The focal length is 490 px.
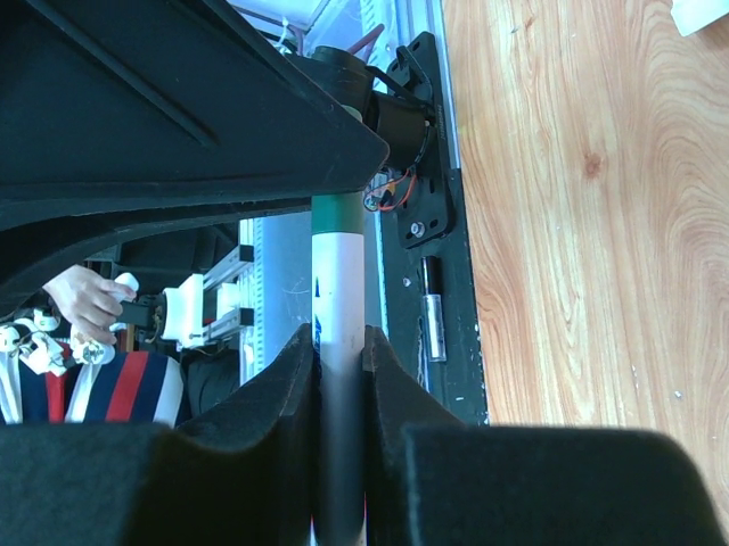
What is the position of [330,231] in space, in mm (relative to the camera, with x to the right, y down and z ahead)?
(-8, -10, 115)

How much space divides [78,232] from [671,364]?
279 millimetres

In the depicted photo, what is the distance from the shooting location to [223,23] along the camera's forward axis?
100 mm

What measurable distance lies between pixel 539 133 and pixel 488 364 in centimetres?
17.3

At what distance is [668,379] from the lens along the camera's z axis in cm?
26.0

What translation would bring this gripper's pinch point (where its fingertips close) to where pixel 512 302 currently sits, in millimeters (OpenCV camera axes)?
(113, 2, 206)

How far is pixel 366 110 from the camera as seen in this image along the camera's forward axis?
1.282 feet

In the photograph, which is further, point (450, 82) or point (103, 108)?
point (450, 82)

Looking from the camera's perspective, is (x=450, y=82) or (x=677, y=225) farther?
(x=450, y=82)

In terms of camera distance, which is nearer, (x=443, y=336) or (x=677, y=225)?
(x=677, y=225)

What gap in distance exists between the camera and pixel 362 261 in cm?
11.8

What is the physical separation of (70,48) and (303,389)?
0.268ft

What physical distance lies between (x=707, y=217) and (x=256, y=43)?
0.817 feet

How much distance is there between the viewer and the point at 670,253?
26.4 centimetres

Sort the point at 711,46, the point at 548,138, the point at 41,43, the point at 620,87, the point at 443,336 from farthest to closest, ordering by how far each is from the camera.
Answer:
the point at 443,336, the point at 548,138, the point at 620,87, the point at 711,46, the point at 41,43

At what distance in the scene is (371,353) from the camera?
0.113 metres

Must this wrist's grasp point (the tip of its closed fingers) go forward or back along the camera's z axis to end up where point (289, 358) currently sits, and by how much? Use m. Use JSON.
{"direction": "back", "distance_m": 0.039}

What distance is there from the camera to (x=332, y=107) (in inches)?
4.15

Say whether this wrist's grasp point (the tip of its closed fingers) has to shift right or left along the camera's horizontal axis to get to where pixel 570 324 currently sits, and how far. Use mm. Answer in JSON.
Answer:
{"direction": "right", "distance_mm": 138}

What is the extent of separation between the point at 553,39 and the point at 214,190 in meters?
0.326

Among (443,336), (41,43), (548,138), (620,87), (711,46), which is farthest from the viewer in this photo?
(443,336)

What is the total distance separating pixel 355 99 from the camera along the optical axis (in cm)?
37.1

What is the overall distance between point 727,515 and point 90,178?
0.298 m

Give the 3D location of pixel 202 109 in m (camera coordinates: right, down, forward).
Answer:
(-0.034, -0.034, 0.101)

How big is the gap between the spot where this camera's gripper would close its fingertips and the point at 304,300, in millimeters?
511

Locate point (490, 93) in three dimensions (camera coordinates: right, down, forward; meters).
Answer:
(0.101, -0.144, 0.392)

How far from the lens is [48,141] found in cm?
9.6
